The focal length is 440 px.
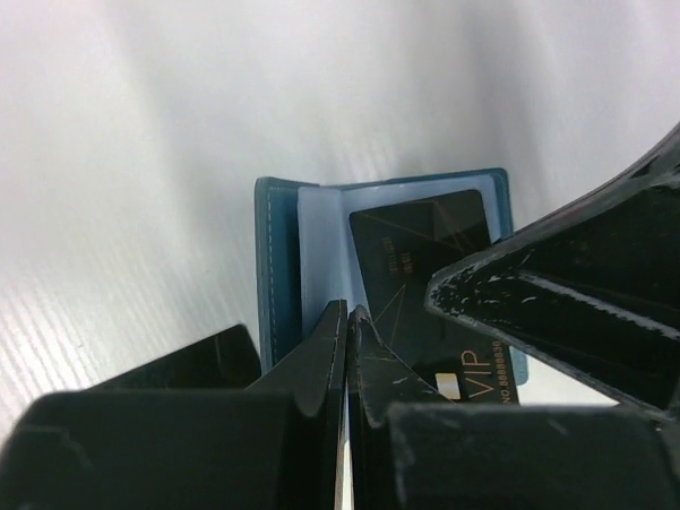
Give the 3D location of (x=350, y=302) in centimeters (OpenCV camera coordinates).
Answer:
(0.4, 1.8, 16.4)

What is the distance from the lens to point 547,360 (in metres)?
0.135

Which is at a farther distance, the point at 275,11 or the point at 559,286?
the point at 275,11

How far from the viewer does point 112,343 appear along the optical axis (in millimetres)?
177

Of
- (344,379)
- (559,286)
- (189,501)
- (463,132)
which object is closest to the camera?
(189,501)

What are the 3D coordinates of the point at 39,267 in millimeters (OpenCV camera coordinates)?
(-116, 5, 170)

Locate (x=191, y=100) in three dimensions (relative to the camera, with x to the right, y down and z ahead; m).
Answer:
(-0.060, -0.062, 0.178)

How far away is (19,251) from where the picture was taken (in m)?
0.168

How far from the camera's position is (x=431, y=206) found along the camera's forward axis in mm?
159

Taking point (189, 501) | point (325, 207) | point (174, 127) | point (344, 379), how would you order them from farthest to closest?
point (174, 127), point (325, 207), point (344, 379), point (189, 501)

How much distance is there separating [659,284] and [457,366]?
0.071m

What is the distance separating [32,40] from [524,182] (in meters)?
0.214

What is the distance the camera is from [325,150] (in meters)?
0.190

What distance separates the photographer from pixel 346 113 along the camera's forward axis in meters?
0.191

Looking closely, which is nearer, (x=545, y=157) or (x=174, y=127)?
(x=174, y=127)

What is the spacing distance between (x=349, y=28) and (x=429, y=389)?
164 millimetres

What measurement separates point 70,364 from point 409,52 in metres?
0.193

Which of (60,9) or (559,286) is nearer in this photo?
(559,286)

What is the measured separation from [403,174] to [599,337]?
104 mm

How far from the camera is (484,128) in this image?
205mm

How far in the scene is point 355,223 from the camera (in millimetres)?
167

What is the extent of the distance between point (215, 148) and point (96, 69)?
0.173 ft

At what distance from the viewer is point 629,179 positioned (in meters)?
0.113
